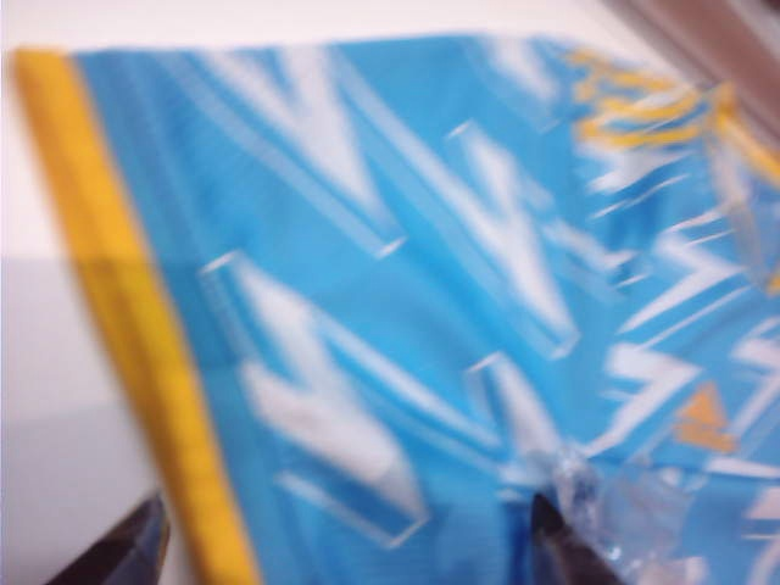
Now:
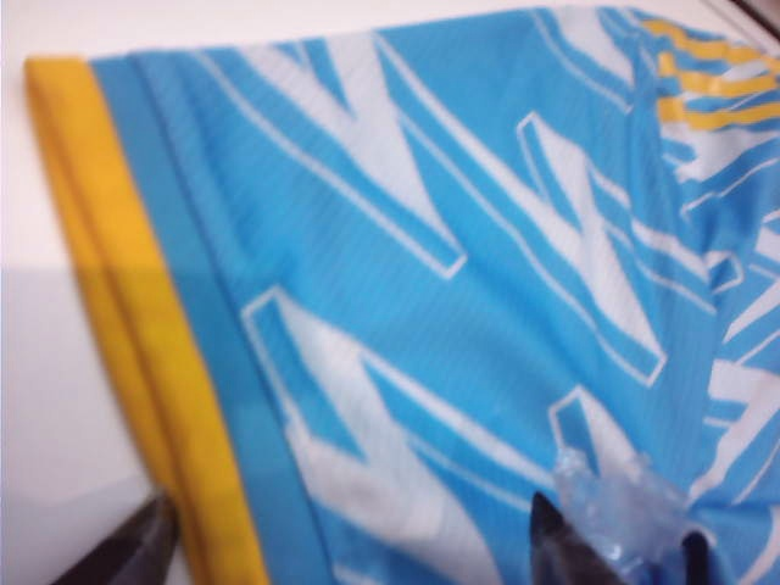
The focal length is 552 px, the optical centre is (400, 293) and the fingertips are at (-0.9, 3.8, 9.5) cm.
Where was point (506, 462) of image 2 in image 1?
[431, 406]
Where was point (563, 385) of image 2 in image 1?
[480, 352]
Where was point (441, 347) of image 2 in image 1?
[376, 311]
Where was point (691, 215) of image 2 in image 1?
[606, 219]
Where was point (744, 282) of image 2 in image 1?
[649, 278]
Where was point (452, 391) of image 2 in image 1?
[385, 347]
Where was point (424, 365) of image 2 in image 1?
[361, 324]
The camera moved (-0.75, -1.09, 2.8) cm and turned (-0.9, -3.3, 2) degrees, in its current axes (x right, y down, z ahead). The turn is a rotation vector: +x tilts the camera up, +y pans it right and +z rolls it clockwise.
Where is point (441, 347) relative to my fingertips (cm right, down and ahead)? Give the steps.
Match in image 1: (376, 311)
Lens distortion: small
Without the rotation = (376, 311) rotated by (0.9, 3.3, -2) degrees = (408, 303)
Disparity in y = 303 - 347 = -44 px
Pixels from centre = 303 - 293 = 10 px
Depth = (focal length * move down - pixels from centre * move ahead) / disparity = (552 * (-1.09) - 10 * 2.8) / (-44) = (-601.68 - 28) / (-44) = -629.68 / (-44) = 14.3 cm
Right of the camera = (x - centre x) * depth / focal length = (441 - 400) * 14.3 / 552 = 1.1 cm
Down from the camera = (y - centre y) * depth / focal length = (347 - 293) * 14.3 / 552 = 1.4 cm
Offset = (right, down, depth) - fingertips = (1.1, 1.4, 14.3) - (-0.9, 3.8, 9.5) = (2.0, -2.4, 4.8) cm
Is that point where the fingertips would close? no
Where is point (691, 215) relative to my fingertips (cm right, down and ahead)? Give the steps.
Match in image 1: (606, 219)
Lens distortion: small
Without the rotation = (606, 219) rotated by (0.9, 3.3, -2) degrees = (641, 200)
Disparity in x = 641 - 691 = -50 px
Pixels from centre = 641 - 400 = 241 px
Depth = (focal length * move right - pixels from centre * move ahead) / disparity = (552 * (-0.75) - 241 * 2.8) / (-50) = (-414 - 674.8) / (-50) = -1088.8 / (-50) = 21.8 cm
Right of the camera = (x - centre x) * depth / focal length = (691 - 400) * 21.8 / 552 = 11.5 cm
Down from the camera = (y - centre y) * depth / focal length = (215 - 293) * 21.8 / 552 = -3.1 cm
Offset = (right, down, depth) - fingertips = (11.5, -3.1, 21.8) - (-0.9, 3.8, 9.5) = (12.4, -6.9, 12.3) cm
Is that point where the fingertips would close? no
